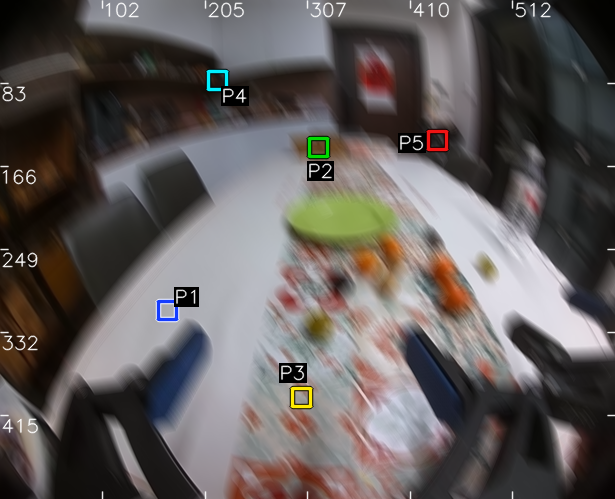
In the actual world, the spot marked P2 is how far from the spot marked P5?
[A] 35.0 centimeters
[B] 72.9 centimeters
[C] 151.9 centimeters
C
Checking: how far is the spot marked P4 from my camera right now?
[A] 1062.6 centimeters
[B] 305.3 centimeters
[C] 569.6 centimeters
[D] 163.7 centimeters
D
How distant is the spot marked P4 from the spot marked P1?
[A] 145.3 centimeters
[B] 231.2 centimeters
B
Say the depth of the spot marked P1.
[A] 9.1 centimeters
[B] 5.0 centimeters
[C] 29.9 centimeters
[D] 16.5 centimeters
C
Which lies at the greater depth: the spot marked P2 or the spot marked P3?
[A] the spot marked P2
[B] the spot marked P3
A
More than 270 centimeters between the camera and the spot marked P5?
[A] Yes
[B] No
B
